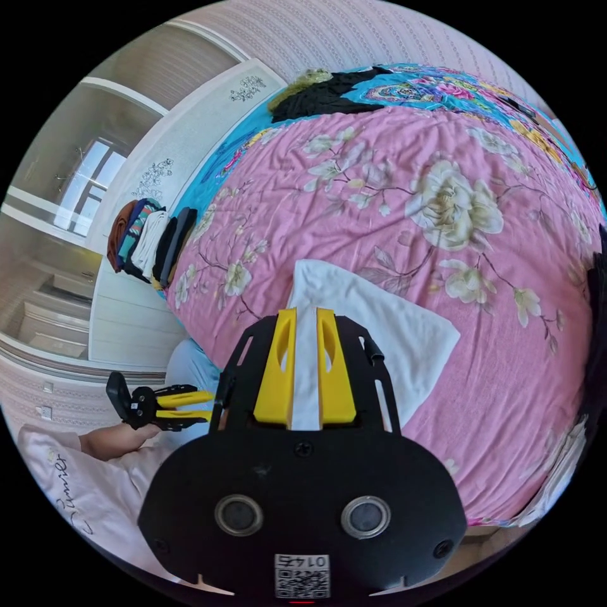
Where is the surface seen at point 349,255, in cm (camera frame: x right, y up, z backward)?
(7.9, 9.2, -29.3)

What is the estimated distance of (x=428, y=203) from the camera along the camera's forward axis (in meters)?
0.240

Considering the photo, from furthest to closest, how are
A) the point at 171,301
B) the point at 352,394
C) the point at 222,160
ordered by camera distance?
the point at 222,160, the point at 171,301, the point at 352,394

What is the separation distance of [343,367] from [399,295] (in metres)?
0.210

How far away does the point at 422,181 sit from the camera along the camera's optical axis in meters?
0.248

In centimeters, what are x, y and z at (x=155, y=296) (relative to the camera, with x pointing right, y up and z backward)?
(-124.5, 10.9, -118.4)

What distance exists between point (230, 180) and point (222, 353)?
72.3 cm

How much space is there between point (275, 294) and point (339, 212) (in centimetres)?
20.8

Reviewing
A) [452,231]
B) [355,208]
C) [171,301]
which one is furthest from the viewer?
[171,301]

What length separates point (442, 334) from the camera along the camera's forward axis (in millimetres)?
192

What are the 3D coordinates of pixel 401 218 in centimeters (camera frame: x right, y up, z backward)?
(17.2, 15.9, -26.2)

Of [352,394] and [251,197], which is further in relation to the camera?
[251,197]

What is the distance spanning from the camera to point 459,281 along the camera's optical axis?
0.196 metres

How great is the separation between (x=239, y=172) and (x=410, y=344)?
844 mm

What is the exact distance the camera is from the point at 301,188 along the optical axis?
15.23 inches

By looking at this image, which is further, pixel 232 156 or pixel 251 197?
pixel 232 156

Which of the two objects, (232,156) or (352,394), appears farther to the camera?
(232,156)

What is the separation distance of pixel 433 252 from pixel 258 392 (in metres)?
0.297

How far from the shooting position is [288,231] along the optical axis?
0.367 m

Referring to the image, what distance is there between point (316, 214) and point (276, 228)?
0.327 ft

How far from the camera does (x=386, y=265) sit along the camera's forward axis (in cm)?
26.0

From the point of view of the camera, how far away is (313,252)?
32.7 centimetres

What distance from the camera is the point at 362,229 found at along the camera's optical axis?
0.292 m
